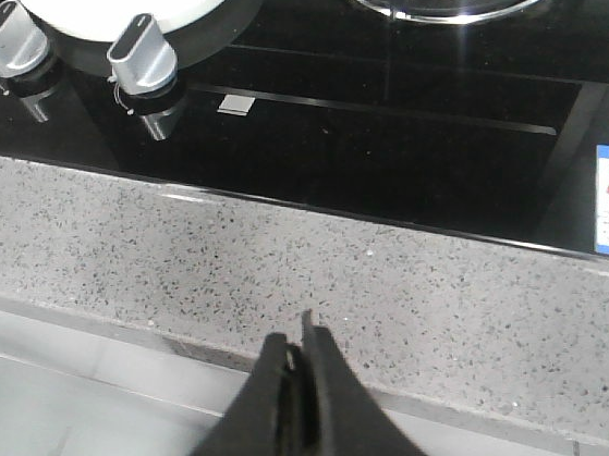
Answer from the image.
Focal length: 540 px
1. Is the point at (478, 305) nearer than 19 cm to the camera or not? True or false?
False.
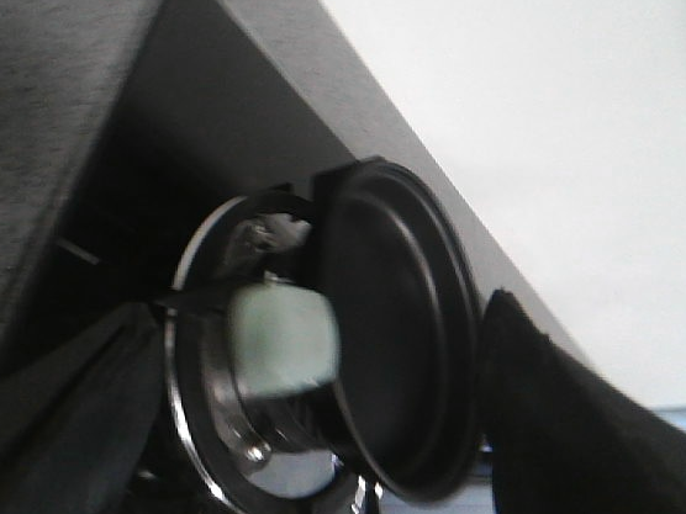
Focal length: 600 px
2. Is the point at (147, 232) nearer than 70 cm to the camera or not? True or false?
True.
